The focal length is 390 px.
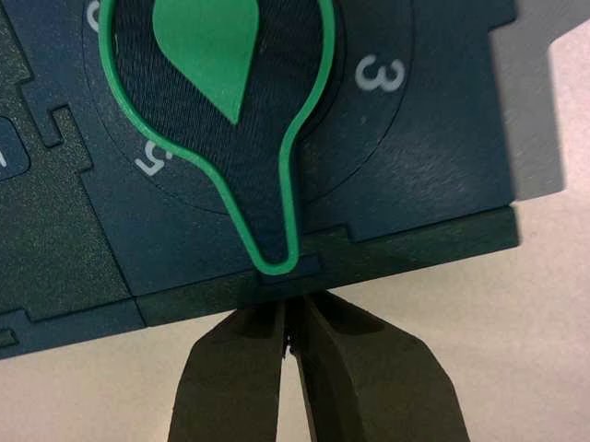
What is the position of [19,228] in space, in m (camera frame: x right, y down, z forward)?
(-0.076, 0.002, 0.103)

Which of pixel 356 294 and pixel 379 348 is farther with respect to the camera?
pixel 356 294

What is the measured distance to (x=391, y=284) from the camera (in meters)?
0.18

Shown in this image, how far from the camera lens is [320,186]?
0.10m

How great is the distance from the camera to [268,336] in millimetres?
88

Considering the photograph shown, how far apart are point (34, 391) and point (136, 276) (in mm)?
202

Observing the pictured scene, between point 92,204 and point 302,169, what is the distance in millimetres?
56

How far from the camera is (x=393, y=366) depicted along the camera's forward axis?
0.08 m

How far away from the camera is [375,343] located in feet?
0.28

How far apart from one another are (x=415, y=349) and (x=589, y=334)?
0.483ft

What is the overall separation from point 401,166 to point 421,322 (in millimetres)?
119

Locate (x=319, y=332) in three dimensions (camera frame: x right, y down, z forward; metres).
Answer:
(0.006, 0.027, 0.095)

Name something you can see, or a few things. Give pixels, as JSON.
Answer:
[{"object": "green knob", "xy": [218, 120]}]

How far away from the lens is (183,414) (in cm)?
6.8

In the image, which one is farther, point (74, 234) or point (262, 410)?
point (74, 234)

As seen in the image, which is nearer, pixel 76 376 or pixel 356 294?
pixel 356 294

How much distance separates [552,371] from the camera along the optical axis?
7.48 inches

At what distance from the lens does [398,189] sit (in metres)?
0.10
